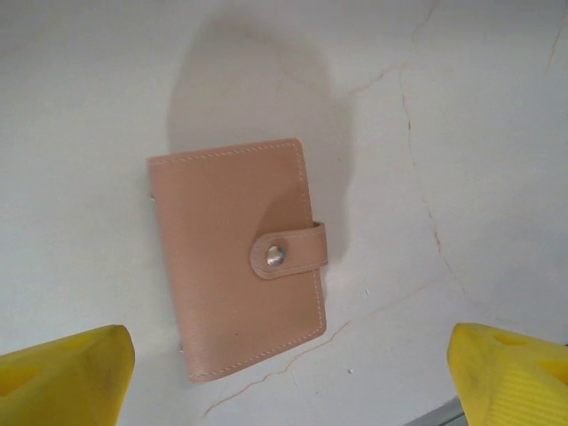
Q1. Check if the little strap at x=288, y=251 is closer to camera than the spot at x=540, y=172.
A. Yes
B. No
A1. A

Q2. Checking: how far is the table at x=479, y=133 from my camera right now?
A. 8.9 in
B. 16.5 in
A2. A

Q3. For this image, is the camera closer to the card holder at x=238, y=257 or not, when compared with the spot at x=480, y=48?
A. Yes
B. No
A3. A

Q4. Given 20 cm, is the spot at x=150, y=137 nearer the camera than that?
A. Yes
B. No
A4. A

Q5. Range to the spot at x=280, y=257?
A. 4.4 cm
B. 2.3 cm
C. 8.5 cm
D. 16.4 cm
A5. D

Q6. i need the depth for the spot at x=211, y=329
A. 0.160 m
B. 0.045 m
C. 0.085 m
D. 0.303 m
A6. A

